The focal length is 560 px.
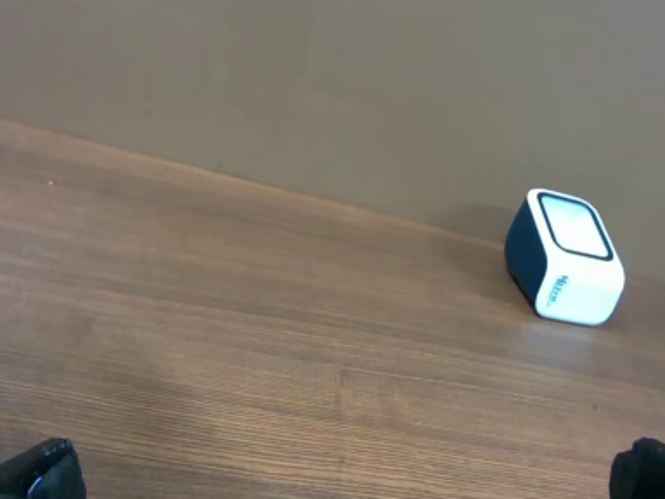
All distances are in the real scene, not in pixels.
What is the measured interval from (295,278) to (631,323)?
36.7cm

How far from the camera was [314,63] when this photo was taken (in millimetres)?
570

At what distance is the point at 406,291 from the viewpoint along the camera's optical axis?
510 millimetres

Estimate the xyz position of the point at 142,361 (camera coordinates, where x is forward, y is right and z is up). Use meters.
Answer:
(0.349, -0.116, -0.069)

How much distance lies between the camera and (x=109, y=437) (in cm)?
29.5

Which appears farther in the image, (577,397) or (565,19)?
(565,19)

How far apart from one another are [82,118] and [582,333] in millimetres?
549

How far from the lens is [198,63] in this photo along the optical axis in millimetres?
569

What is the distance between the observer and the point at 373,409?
365 mm

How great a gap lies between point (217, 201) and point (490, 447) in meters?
0.35

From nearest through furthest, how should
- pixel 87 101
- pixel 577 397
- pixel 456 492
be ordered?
pixel 456 492 < pixel 577 397 < pixel 87 101

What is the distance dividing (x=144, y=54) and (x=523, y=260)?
0.43 metres

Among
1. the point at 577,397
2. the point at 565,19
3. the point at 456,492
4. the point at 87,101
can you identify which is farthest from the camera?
the point at 87,101

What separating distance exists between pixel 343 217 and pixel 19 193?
0.996ft

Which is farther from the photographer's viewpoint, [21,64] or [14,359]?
[21,64]

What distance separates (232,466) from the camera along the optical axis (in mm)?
299

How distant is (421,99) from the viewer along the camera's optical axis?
589 millimetres

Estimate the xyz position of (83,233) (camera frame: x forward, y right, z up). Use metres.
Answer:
(0.452, -0.196, 0.013)

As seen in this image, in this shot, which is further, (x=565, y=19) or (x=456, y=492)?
(x=565, y=19)

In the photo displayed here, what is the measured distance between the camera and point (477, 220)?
0.66 metres

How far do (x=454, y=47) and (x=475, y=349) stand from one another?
303mm

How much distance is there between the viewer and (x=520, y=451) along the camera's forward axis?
1.200ft

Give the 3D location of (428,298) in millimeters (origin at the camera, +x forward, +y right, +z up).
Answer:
(511, 89, -45)
